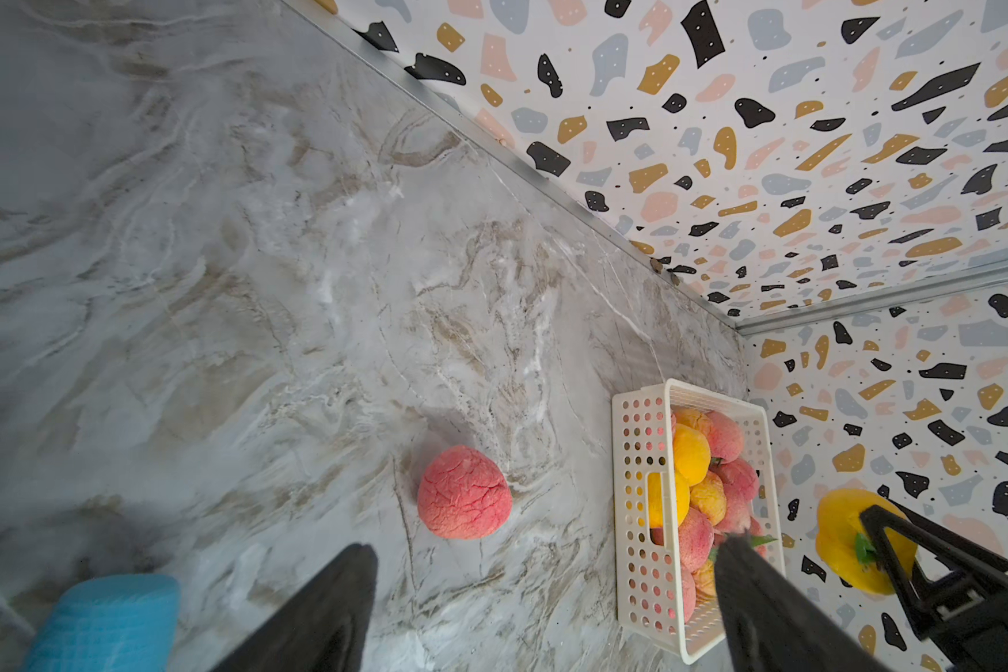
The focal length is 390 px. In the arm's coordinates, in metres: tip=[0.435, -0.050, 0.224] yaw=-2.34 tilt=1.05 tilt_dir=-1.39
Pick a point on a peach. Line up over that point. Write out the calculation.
Peach: pixel (466, 500)
Where the gripper would land: (301, 508)
Error right in the picture: about 0.083 m
Error up in the picture: about 0.004 m
Picture right, in the arm's axes = (cos(yaw), sin(yaw)) = (cos(-2.34), sin(-2.34)) = (-0.696, -0.718)
Picture up, in the arm's axes = (-sin(yaw), cos(yaw)) = (0.718, -0.696)
Move = error right * picture right + error up * picture up = 0.083 * (-0.696, -0.718) + 0.004 * (0.718, -0.696) = (-0.055, -0.062) m
Target = tip + move = (0.435, -0.050) + (-0.055, -0.062) = (0.380, -0.112) m
Distance to move = sqrt((-0.055)^2 + (-0.062)^2) = 0.083 m
Already lined up (within 0.02 m)? 0.083 >= 0.02, so no
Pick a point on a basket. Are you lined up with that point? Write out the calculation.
Basket: pixel (650, 603)
Where the gripper would land: (301, 508)
Error right in the picture: about 0.303 m
Error up in the picture: about -0.093 m
Picture right, in the arm's axes = (cos(yaw), sin(yaw)) = (cos(-2.34), sin(-2.34)) = (-0.696, -0.718)
Picture up, in the arm's axes = (-sin(yaw), cos(yaw)) = (0.718, -0.696)
Move = error right * picture right + error up * picture up = 0.303 * (-0.696, -0.718) + (-0.093) * (0.718, -0.696) = (-0.278, -0.153) m
Target = tip + move = (0.435, -0.050) + (-0.278, -0.153) = (0.157, -0.203) m
Distance to move = sqrt((-0.278)^2 + (-0.153)^2) = 0.317 m
Lined up (within 0.02 m)? 0.317 >= 0.02, so no
